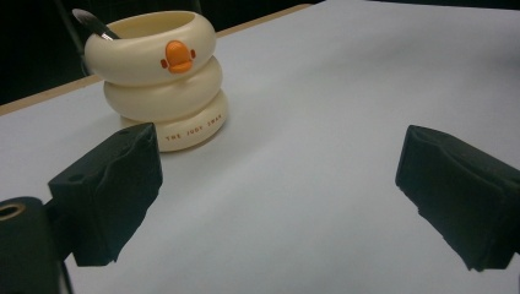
<question>Quick check: the small orange duck beak wider than 4cm? True or false?</question>
<answer>False</answer>
<question>Estimate the distance from the camera to the makeup brush. Reply in plain English.</question>
<answer>Around 19.9cm.</answer>
<question>Depth reading at the small orange duck beak? Reply in plain English.</question>
<answer>19.0cm from the camera.</answer>
